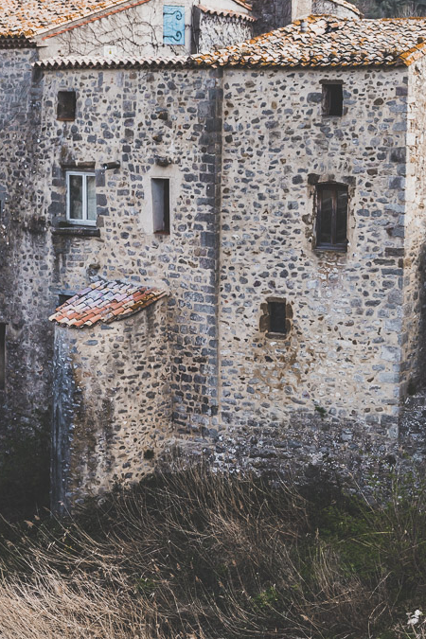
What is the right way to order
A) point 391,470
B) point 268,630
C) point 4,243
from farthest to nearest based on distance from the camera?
1. point 4,243
2. point 391,470
3. point 268,630

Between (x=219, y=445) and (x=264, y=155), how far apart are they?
192 inches

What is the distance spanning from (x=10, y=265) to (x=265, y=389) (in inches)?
223

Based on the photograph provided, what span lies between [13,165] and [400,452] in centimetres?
873

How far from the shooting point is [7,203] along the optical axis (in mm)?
21526

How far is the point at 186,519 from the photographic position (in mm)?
18622

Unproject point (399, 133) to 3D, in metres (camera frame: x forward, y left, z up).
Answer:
(17.29, -2.76, 2.76)

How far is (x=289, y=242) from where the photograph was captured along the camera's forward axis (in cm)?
1853

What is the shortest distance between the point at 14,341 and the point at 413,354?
7743 mm

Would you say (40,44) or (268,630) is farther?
(40,44)

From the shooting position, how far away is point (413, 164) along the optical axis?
17.5 metres

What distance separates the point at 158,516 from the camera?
1901 centimetres

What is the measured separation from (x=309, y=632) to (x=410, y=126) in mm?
7444

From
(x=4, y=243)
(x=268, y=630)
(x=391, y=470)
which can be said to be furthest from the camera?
(x=4, y=243)

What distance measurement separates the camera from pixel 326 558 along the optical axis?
1620cm

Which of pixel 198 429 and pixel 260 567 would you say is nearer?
pixel 260 567

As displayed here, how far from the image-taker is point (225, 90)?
18.7m

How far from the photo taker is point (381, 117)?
17412mm

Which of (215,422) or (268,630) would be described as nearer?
(268,630)

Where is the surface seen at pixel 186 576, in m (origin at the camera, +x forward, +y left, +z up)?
(17.01, 0.37, -3.72)

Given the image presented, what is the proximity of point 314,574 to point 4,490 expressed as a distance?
7735mm

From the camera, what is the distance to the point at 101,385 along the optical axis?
1918 centimetres

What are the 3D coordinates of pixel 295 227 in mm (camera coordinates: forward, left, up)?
(18433, -1306, 1448)
